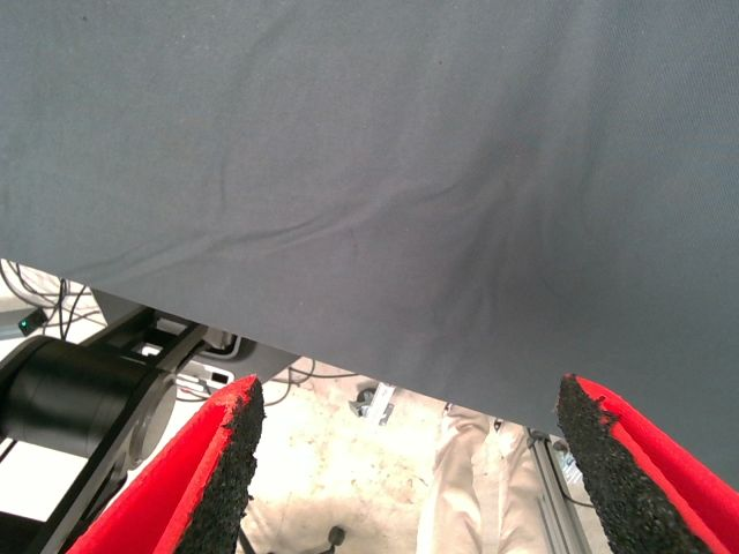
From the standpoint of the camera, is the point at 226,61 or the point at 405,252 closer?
the point at 226,61

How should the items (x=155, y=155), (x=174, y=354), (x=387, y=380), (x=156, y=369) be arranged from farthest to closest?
1. (x=174, y=354)
2. (x=156, y=369)
3. (x=387, y=380)
4. (x=155, y=155)

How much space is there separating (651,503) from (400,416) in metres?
1.618

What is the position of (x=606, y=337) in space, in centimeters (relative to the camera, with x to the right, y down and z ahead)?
(14.4, 3.2, 27.2)

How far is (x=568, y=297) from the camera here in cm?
26.1

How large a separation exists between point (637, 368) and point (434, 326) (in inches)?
5.26

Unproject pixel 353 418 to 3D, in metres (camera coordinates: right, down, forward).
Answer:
(-0.067, 0.491, 1.643)

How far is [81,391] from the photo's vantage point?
516 mm

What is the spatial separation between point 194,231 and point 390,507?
1863mm

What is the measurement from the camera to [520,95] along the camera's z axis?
0.212 metres

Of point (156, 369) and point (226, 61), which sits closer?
point (226, 61)

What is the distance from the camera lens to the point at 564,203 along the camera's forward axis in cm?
23.6

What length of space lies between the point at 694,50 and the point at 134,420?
57.4 cm

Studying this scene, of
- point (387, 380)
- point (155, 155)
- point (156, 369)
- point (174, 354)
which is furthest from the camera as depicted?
point (174, 354)

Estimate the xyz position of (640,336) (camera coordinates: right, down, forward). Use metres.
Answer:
(0.164, 0.031, 0.270)

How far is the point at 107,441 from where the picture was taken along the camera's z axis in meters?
0.466

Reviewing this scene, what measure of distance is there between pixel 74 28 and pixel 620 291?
0.314 meters

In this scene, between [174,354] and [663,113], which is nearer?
[663,113]

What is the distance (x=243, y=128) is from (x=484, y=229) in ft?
0.450

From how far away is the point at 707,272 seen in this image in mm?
250

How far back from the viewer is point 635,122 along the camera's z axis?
0.707 ft

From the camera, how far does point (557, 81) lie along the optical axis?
0.683 ft

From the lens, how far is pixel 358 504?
6.064 feet
